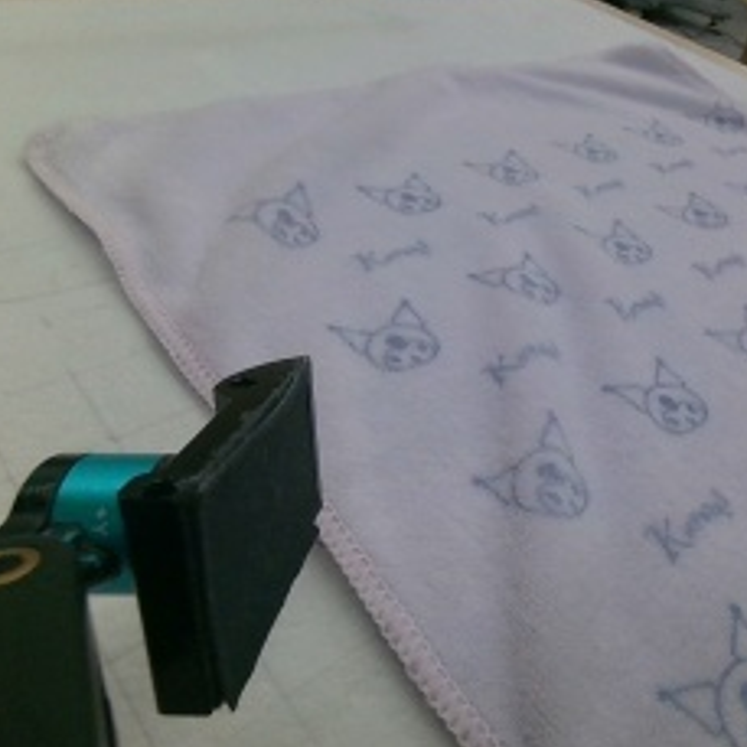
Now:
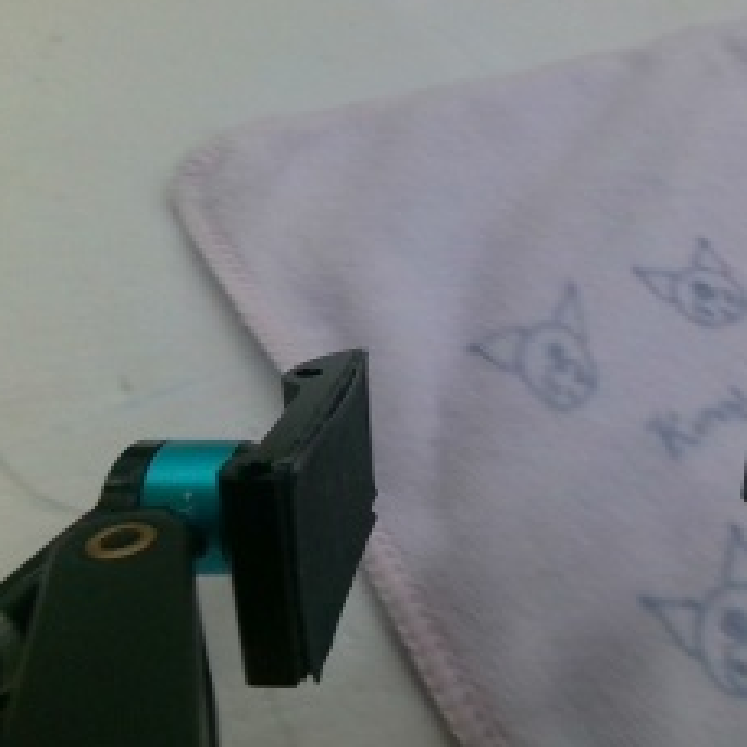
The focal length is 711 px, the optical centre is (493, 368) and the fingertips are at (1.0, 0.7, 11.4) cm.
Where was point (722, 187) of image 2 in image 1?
[435, 148]
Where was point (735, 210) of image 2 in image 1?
[443, 160]
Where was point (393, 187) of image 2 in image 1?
[187, 149]
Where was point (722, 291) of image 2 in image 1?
[424, 198]
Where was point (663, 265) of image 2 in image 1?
[381, 184]
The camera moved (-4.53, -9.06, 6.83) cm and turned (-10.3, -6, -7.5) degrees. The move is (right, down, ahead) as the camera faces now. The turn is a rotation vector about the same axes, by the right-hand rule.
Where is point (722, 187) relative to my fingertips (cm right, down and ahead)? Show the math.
Match in image 1: (435, 148)
Lens distortion: small
Corrected for the turn = (435, 148) rotated by (10.3, 6, 7.5) degrees = (548, -3)
Parallax in y = -3 - 187 = -190 px
Pixels from centre = -3 - 368 = -371 px
Depth = (focal length × move down - pixels from centre × move ahead) / parallax = (711 × (-9.06) - (-371) × 6.83) / (-190) = (-6441.66 - (-2533.93)) / (-190) = -3907.73 / (-190) = 20.6 cm
Right of the camera = (x - centre x) × depth / focal length = (722 - 493) × 20.6 / 711 = 6.6 cm
Down from the camera = (y - centre y) × depth / focal length = (187 - 368) × 20.6 / 711 = -5.2 cm
From the fingertips = (right, down, depth) - fingertips = (6.6, -5.2, 20.6) - (1.0, 0.7, 11.4) = (5.6, -5.9, 9.2) cm
Between the fingers? no
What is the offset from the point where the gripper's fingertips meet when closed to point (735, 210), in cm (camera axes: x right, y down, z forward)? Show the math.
Match in image 1: (443, 160)
Lens distortion: small
Corrected for the turn = (443, 160) rotated by (10.3, 6, 7.5) degrees = (555, 12)
Parallax in y = 12 - 210 = -198 px
Pixels from centre = 12 - 368 = -356 px
Depth = (focal length × move down - pixels from centre × move ahead) / parallax = (711 × (-9.06) - (-356) × 6.83) / (-198) = (-6441.66 - (-2431.48)) / (-198) = -4010.18 / (-198) = 20.3 cm
Right of the camera = (x - centre x) × depth / focal length = (735 - 493) × 20.3 / 711 = 6.9 cm
Down from the camera = (y - centre y) × depth / focal length = (210 - 368) × 20.3 / 711 = -4.5 cm
From the fingertips = (right, down, depth) - fingertips = (6.9, -4.5, 20.3) - (1.0, 0.7, 11.4) = (5.9, -5.2, 8.9) cm
Between the fingers? no
